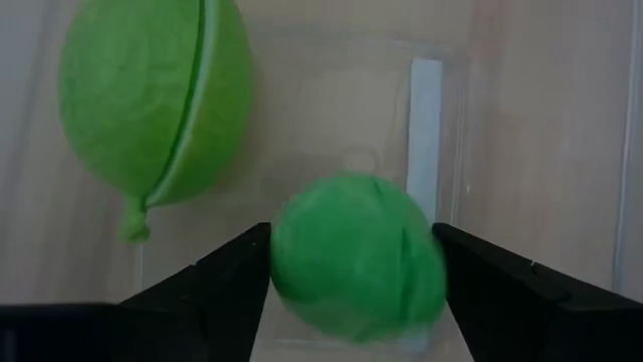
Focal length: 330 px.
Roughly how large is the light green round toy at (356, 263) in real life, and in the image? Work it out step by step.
True size ≈ 4.0 cm
Edges: (337, 177), (374, 340)
Size in pixels = √((374 − 337)² + (340 − 177)²) = 167 px
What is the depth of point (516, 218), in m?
0.131
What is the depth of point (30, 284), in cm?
11.8
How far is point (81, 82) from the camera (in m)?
0.080
